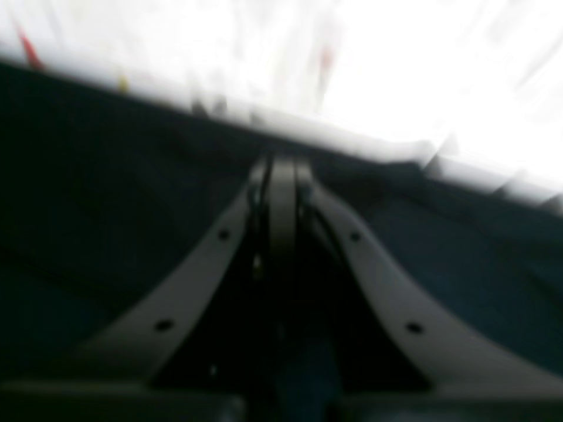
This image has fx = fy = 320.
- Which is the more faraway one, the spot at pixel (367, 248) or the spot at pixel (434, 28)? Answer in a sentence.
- Looking at the spot at pixel (367, 248) and the spot at pixel (434, 28), the one further back is the spot at pixel (434, 28).
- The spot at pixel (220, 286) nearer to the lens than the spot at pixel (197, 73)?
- yes
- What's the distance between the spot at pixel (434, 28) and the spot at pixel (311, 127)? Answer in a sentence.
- Measured in 3D, the distance from the spot at pixel (434, 28) to the spot at pixel (311, 127) is 0.060 metres.
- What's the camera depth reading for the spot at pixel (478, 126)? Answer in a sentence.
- The spot at pixel (478, 126) sits 0.124 metres from the camera.
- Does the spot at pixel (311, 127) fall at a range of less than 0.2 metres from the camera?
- yes
